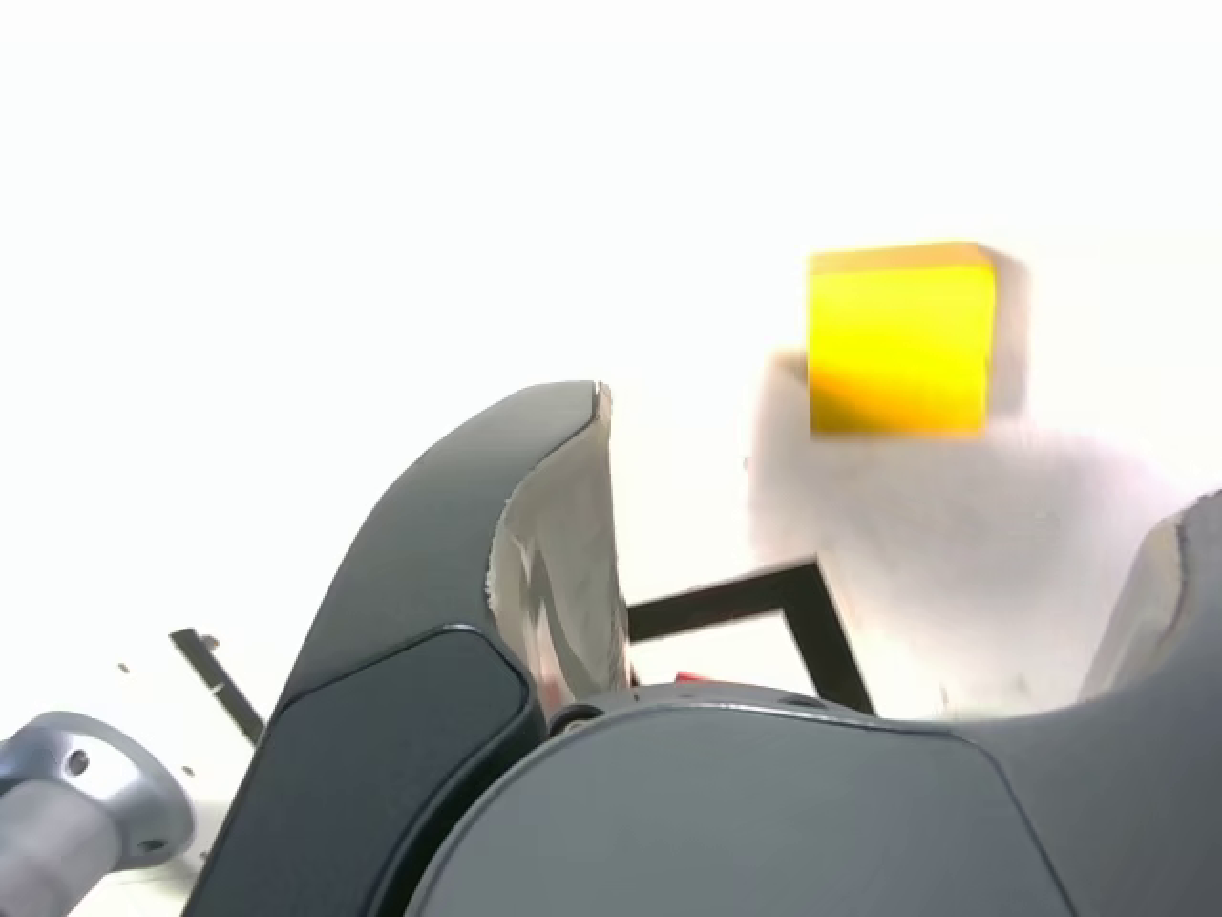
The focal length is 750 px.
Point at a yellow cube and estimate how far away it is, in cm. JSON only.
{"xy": [900, 337], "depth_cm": 18.3}
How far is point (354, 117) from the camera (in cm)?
21.8
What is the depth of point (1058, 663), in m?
0.241
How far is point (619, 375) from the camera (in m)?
0.234
